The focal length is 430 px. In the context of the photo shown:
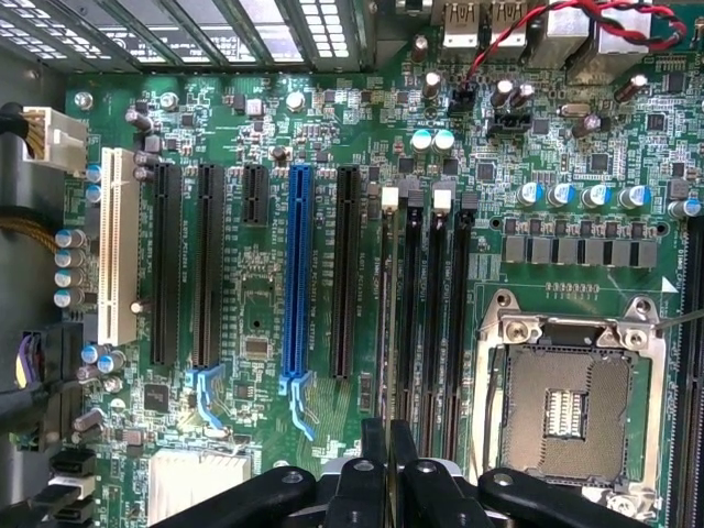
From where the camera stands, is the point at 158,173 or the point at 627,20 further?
the point at 158,173

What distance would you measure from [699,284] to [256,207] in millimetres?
185

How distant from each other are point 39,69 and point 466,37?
0.189 metres

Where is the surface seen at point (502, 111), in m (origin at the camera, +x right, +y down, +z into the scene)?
(0.063, -0.066, 0.180)

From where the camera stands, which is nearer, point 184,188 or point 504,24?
point 504,24

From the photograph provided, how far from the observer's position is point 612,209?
0.179 meters

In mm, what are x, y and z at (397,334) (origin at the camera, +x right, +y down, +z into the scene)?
(20, 29, 189)

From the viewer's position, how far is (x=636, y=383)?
0.591 feet

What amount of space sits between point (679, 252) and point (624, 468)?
0.306 feet

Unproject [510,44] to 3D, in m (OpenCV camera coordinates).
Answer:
(0.062, -0.087, 0.166)

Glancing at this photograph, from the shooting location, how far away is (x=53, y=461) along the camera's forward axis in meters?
0.201

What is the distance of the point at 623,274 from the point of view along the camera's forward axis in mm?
180

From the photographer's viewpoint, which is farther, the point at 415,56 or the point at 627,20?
the point at 415,56

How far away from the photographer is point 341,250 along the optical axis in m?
0.188

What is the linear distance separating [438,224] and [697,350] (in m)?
0.118

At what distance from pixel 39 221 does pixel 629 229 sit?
25.8 cm

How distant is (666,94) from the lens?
17.6 cm

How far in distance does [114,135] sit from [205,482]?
16.5cm

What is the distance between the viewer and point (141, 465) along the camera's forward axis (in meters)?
0.205

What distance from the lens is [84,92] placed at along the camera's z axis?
0.657 feet

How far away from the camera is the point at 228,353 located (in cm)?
19.9
